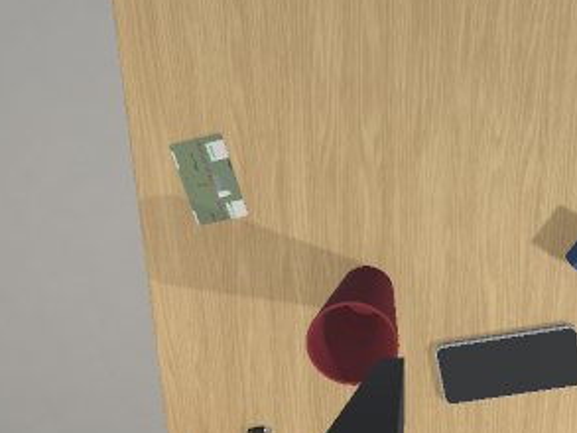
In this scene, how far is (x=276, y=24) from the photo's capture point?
0.500 m

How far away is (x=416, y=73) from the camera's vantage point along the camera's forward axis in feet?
1.566

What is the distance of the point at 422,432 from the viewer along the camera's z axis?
58.5 cm

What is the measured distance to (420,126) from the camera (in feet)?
1.607

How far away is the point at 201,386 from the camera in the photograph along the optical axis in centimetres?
63.6

